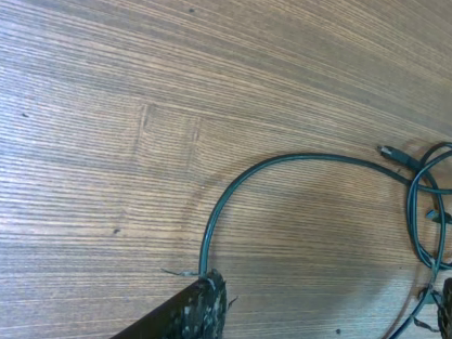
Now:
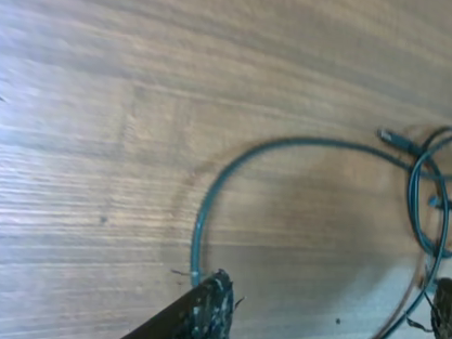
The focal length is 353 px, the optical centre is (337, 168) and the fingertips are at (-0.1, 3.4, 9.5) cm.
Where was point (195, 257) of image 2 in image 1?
[203, 267]
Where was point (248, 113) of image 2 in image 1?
[255, 129]
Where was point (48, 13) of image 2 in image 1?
[70, 34]
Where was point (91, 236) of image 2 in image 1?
[104, 246]
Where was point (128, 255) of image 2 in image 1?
[139, 265]
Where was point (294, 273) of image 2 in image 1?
[296, 283]
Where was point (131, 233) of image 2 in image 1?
[142, 244]
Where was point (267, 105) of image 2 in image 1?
[273, 121]
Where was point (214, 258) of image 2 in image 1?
[220, 268]
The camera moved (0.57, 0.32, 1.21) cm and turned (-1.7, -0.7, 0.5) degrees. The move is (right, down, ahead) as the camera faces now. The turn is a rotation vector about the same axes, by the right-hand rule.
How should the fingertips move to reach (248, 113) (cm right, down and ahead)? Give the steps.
Match in image 1: (255, 129)
Lens distortion: small
Without the rotation = (255, 129) rotated by (1.7, 0.7, -0.5) degrees = (259, 119)
Disparity in x = 259 - 248 = 11 px
Pixels from centre = 259 - 337 = -78 px
Depth = (focal length * move right - pixels from centre * move ahead) / disparity = (353 * 0.57 - (-78) * 1.21) / 11 = (201.21 - (-94.38)) / 11 = 295.59 / 11 = 26.9 cm
Right of the camera = (x - centre x) * depth / focal length = (248 - 337) * 26.9 / 353 = -6.8 cm
Down from the camera = (y - centre y) * depth / focal length = (113 - 168) * 26.9 / 353 = -4.2 cm
Offset = (right, down, depth) - fingertips = (-6.8, -4.2, 26.9) - (-0.1, 3.4, 9.5) = (-6.7, -7.6, 17.4) cm
Would the fingertips close on that exact spot? no
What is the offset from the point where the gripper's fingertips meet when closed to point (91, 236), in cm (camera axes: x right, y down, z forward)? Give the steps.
Match in image 1: (104, 246)
Lens distortion: small
Without the rotation = (104, 246) rotated by (1.7, 0.7, -0.5) degrees = (112, 236)
Disparity in x = 112 - 91 = 21 px
Pixels from centre = 112 - 337 = -225 px
Depth = (focal length * move right - pixels from centre * move ahead) / disparity = (353 * 0.57 - (-225) * 1.21) / 21 = (201.21 - (-272.25)) / 21 = 473.46 / 21 = 22.5 cm
Right of the camera ≈ -15.9 cm
Down from the camera ≈ 4.4 cm
Offset = (right, down, depth) - fingertips = (-15.9, 4.4, 22.5) - (-0.1, 3.4, 9.5) = (-15.8, 1.0, 13.0) cm
Would the fingertips close on that exact spot? no
